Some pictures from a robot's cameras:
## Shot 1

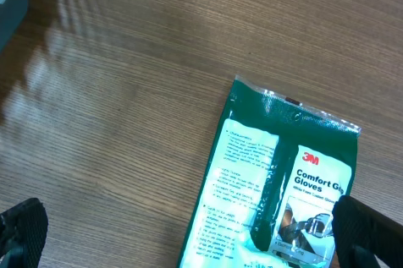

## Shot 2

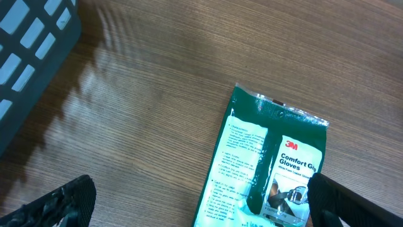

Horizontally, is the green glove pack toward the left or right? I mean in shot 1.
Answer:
Right
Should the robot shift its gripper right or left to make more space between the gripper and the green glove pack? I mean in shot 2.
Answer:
Left
